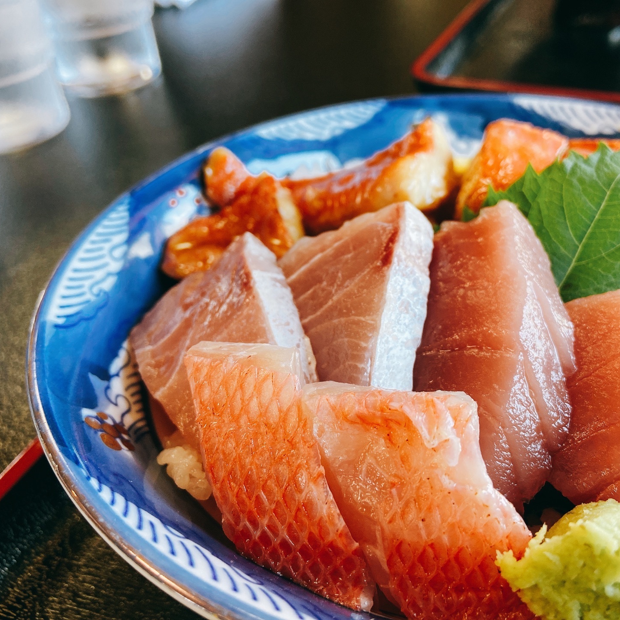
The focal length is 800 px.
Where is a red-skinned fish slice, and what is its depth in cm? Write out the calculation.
Pixel: (271, 469)
Edge pixels: (214, 342), (351, 608)
Apparent size = sqrt((351 - 214)^2 + (608 - 342)^2) = 299 px
Physical size ≈ 4.7 cm
Distance = focal length * physical size / apparent size = 800 * 4.7 / 299 = 12.6 cm
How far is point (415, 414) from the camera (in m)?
0.12
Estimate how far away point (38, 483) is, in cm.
15.2
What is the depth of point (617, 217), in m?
0.17
